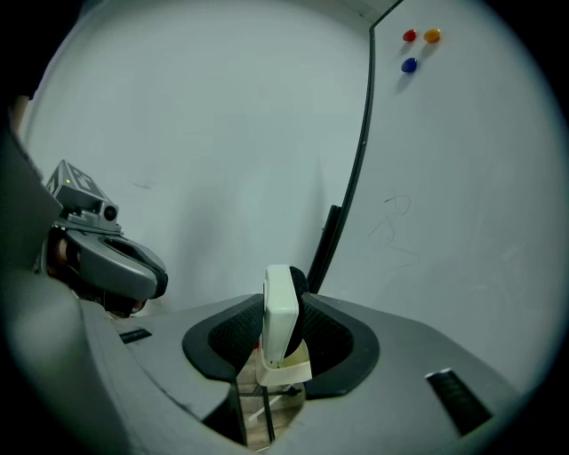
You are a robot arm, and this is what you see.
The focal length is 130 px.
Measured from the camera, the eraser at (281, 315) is 8.8 centimetres away.
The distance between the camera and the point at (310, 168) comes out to 63.2 centimetres.
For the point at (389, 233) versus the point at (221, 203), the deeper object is the point at (221, 203).
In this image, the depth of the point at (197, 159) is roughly 49.8 centimetres.
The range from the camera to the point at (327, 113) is 57.2 centimetres.
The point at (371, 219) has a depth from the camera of 15.2 centimetres.
